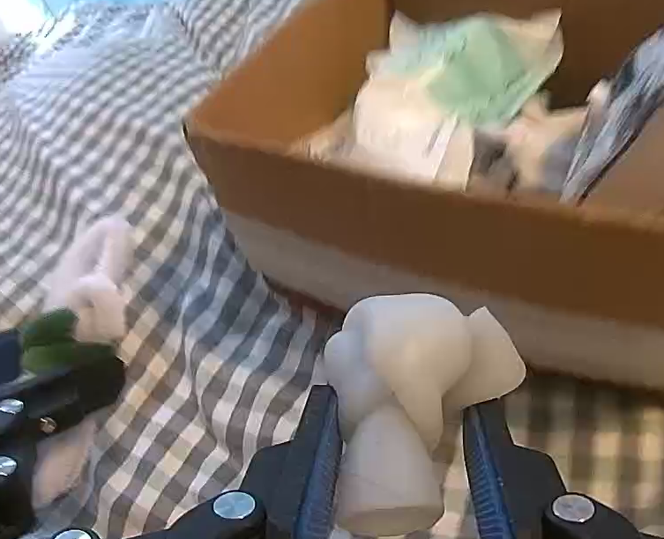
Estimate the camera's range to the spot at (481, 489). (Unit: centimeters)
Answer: Maybe 9.0 cm.
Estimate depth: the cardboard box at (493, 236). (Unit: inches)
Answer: Around 6.2 in.
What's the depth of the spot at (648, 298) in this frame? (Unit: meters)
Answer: It's roughly 0.148 m from the lens.
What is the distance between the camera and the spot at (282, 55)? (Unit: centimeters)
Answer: 25.1 cm from the camera.
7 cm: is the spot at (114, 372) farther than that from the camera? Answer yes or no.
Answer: Yes.
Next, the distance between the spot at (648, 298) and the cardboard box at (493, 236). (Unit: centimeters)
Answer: Looks like 5.4 cm.
